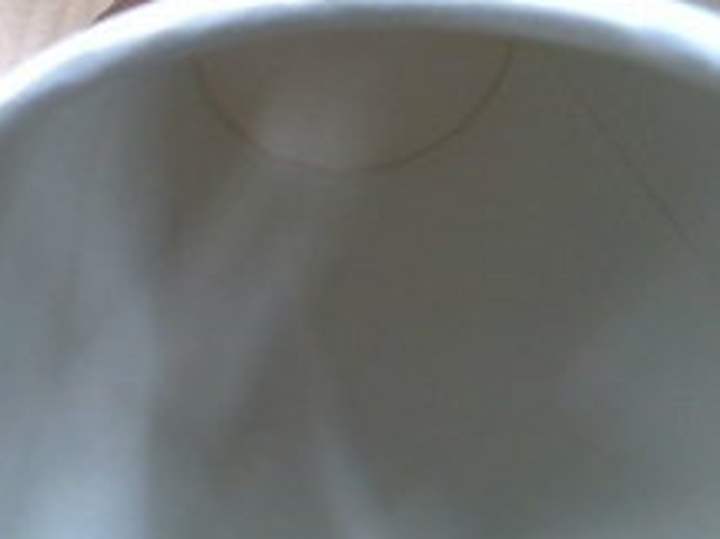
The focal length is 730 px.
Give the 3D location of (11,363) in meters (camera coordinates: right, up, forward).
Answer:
(-0.035, -0.010, 0.069)

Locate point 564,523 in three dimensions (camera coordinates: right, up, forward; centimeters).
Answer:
(2.1, -2.7, 8.2)

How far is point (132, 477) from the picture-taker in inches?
3.13

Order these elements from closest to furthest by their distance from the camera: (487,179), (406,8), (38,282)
(406,8) < (38,282) < (487,179)

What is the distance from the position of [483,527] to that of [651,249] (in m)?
0.036

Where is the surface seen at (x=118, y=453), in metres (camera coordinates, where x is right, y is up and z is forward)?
(-0.027, -0.021, 0.080)

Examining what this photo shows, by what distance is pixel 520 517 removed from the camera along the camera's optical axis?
0.084m

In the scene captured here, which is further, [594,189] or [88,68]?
[594,189]

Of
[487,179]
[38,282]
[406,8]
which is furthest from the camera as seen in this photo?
[487,179]

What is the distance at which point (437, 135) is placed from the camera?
0.127m

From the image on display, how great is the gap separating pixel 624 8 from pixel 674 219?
0.159ft

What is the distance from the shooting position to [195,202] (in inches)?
4.35

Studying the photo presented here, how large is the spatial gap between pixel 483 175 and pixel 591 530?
0.053 metres

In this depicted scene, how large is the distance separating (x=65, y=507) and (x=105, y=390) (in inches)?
0.60

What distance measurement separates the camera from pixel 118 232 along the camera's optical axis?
0.088 m

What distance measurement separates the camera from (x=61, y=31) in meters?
0.172

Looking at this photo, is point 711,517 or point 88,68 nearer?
point 88,68

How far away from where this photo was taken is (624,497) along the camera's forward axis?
80mm

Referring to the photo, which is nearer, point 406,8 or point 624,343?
point 406,8

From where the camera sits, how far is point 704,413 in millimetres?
77

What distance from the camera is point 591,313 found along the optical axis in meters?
0.091

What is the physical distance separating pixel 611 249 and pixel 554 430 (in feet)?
0.072
